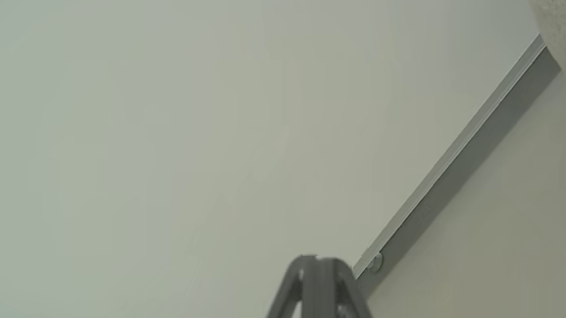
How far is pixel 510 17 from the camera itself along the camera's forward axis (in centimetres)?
62.6

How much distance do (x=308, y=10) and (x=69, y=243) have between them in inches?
17.32

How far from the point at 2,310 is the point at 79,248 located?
165 mm

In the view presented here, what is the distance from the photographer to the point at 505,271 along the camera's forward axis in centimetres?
60.9

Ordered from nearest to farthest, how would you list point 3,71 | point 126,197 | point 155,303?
1. point 3,71
2. point 126,197
3. point 155,303

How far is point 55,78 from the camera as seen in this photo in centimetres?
59.3

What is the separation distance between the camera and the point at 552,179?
61.3cm

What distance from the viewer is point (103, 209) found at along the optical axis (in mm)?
673

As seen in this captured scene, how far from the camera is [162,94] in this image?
2.026 feet

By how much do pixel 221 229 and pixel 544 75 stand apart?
50.0 centimetres

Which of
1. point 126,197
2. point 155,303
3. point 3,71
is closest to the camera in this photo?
point 3,71

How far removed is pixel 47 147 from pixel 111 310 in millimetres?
277

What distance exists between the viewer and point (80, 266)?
2.323 feet

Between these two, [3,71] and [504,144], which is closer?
[3,71]

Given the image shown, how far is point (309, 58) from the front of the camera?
0.62 m

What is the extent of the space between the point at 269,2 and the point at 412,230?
0.43m

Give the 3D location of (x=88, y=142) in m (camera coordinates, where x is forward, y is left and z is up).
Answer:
(0.630, 0.238, 0.019)

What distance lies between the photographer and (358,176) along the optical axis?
2.302ft

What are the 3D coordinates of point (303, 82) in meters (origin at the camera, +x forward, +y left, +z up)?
(0.631, -0.026, 0.092)

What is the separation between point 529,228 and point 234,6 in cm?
44.2

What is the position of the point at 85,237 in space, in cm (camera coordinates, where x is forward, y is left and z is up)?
(68.8, 27.1, -10.9)

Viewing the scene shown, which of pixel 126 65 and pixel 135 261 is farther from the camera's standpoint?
pixel 135 261

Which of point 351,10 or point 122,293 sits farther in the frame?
point 122,293
